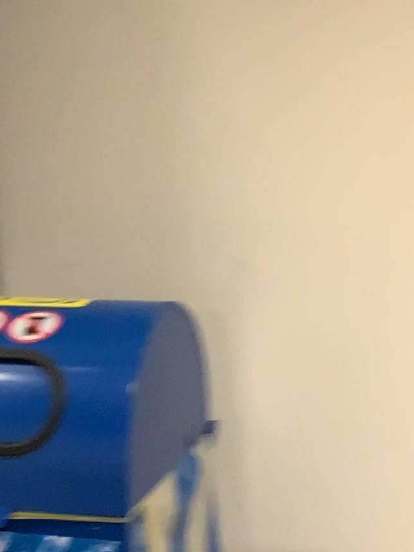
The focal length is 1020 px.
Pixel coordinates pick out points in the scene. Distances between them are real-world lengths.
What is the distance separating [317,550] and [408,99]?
32.7 inches

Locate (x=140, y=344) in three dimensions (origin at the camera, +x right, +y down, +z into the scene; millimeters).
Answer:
(-84, 86, 1272)

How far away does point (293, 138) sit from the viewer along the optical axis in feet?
5.62

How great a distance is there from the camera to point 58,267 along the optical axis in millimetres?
1883

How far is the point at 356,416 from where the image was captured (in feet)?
5.88

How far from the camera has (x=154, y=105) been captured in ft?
5.78

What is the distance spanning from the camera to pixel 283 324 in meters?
1.79

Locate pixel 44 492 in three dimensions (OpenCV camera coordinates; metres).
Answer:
(-0.20, 0.26, 1.22)

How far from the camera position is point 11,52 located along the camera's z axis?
1.82 meters

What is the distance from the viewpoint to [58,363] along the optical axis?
1258mm

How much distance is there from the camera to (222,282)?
180cm

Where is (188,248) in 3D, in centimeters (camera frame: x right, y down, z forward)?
(-3, -5, 180)

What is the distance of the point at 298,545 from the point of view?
74.0 inches
